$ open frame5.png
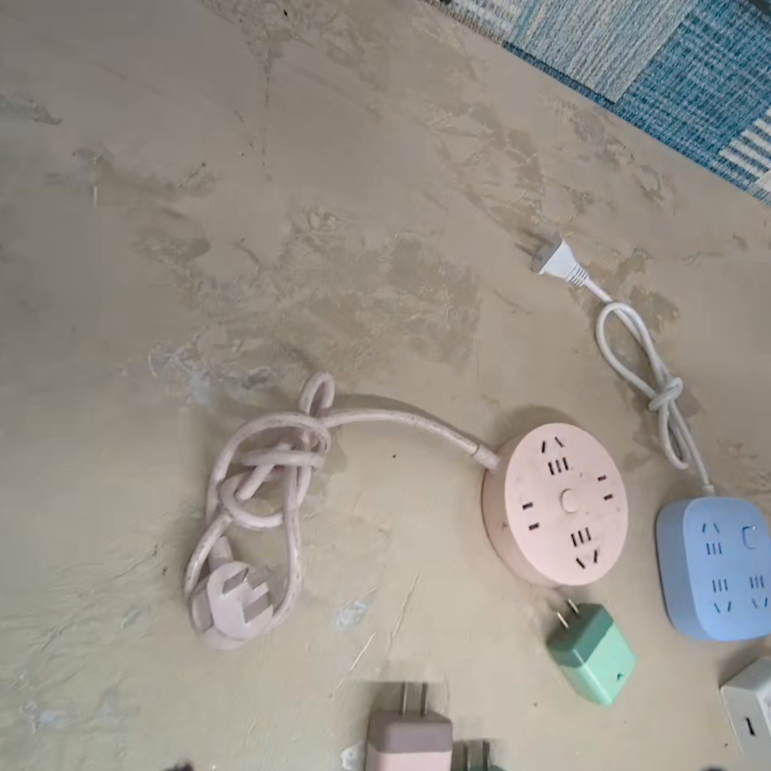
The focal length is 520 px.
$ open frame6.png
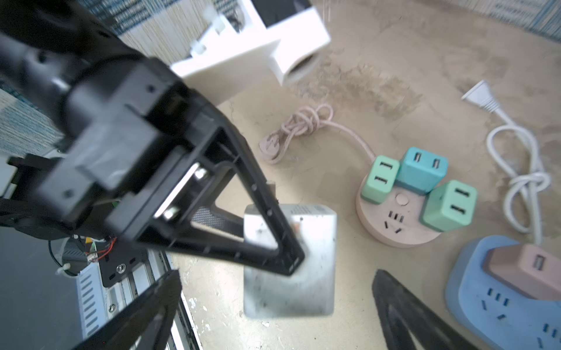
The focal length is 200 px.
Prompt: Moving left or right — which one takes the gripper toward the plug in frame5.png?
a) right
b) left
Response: a

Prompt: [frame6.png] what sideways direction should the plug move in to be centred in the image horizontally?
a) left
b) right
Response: a

